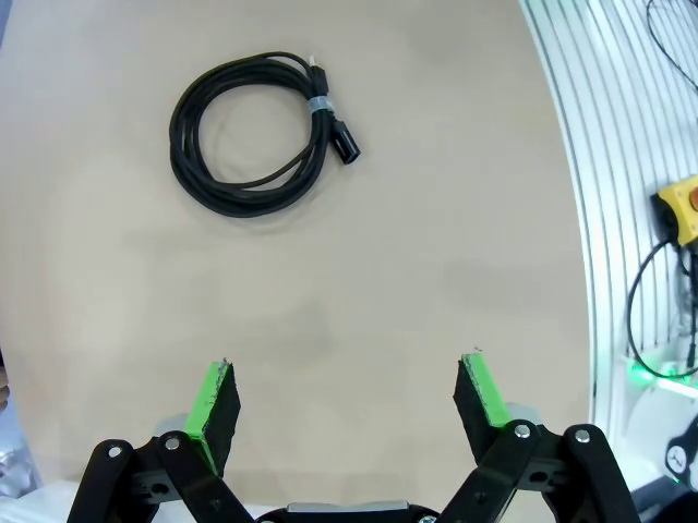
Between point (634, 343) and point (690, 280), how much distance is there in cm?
15.4

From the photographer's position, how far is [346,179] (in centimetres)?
30.2

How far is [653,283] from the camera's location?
1.462 ft

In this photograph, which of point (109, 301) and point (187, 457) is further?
point (109, 301)

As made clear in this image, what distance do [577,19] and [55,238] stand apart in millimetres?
722

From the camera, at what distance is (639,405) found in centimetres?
43.4

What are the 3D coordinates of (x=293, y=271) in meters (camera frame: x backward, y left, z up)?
(-0.304, 0.042, -0.003)

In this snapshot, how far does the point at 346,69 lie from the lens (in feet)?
0.981

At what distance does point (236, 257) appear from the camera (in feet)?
0.998

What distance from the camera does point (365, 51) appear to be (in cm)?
29.8

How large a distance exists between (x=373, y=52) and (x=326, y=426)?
314 millimetres

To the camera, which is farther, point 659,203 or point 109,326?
point 659,203

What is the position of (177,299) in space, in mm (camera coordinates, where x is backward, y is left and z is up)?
(-306, 141, -25)

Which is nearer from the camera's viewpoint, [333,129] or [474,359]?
[474,359]

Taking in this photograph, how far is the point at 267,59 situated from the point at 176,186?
0.130 meters

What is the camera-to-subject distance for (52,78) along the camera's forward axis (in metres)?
0.300

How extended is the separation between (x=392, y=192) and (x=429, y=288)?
0.080 meters

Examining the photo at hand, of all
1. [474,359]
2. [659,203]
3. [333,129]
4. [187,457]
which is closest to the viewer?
[187,457]

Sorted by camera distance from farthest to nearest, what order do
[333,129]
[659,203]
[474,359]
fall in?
[659,203], [333,129], [474,359]

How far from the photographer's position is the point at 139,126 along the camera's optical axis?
30.2cm

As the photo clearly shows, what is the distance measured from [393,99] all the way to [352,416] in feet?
0.852

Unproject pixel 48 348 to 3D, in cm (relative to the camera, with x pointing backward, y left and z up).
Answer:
(-30.9, 29.9, -8.0)

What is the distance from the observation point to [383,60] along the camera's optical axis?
298 millimetres
